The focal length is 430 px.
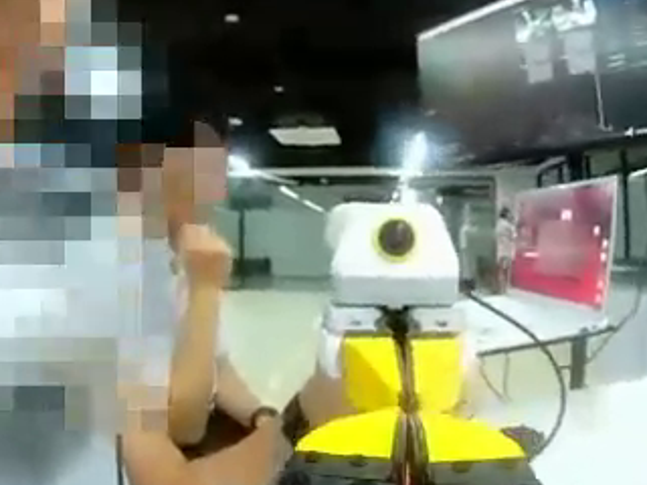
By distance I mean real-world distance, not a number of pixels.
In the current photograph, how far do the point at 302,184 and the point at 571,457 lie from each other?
408.2cm

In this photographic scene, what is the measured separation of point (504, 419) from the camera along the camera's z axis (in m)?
0.563

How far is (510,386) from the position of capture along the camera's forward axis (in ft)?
2.320

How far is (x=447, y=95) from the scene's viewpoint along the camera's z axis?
0.879 metres

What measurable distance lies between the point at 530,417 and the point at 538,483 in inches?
23.55

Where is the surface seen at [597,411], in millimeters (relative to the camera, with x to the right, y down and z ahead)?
(406, 276, 526)

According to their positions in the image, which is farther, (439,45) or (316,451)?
(439,45)

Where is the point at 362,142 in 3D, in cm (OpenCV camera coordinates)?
(38.9, -101.7, 427.2)

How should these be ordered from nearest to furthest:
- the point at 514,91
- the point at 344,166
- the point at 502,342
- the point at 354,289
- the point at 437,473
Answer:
1. the point at 437,473
2. the point at 354,289
3. the point at 502,342
4. the point at 514,91
5. the point at 344,166

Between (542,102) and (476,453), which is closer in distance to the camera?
(476,453)

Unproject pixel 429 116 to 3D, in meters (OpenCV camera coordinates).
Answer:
(0.239, -0.291, 0.932)

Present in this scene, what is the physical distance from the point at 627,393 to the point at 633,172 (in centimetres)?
453.7

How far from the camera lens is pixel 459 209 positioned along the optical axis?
395.3cm

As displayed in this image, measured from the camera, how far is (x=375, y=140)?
13.912 ft

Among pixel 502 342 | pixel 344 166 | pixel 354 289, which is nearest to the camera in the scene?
pixel 354 289

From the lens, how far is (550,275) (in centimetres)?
73.4

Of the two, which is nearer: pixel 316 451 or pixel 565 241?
pixel 316 451

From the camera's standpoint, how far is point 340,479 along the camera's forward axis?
78 mm

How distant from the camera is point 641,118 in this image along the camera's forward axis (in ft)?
1.718

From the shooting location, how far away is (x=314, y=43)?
9.939ft

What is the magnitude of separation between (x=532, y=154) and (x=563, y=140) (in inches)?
3.03

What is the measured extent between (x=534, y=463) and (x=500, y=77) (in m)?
0.701

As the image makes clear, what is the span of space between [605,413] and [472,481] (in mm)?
630
